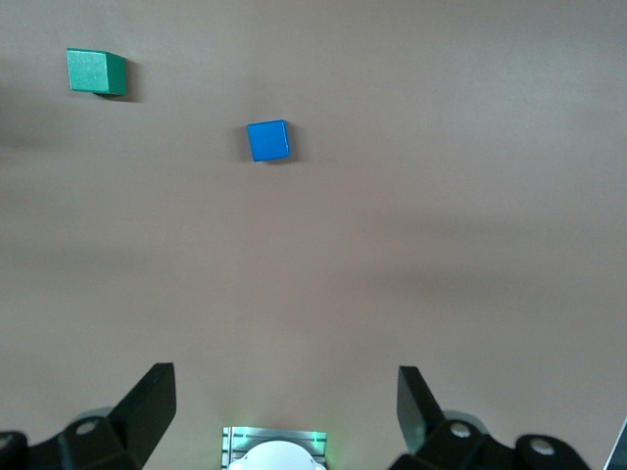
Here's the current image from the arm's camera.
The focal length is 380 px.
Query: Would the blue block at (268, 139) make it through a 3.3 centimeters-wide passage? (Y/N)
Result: N.
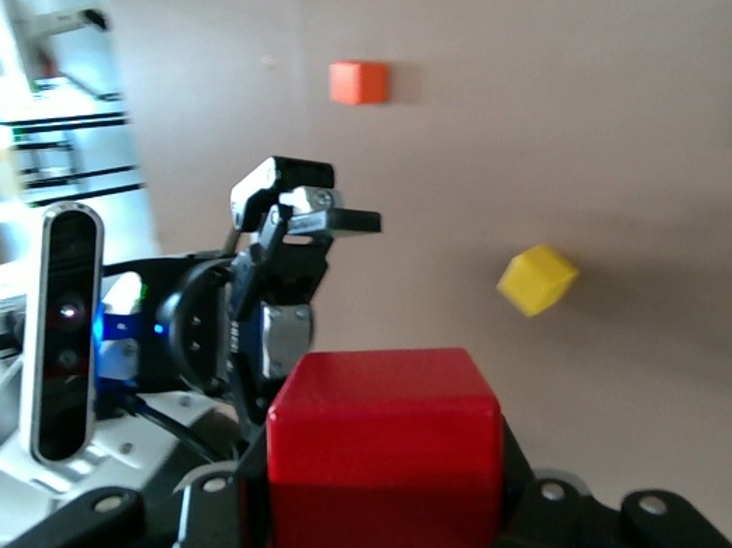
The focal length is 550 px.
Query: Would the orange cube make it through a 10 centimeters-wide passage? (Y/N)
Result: Y.
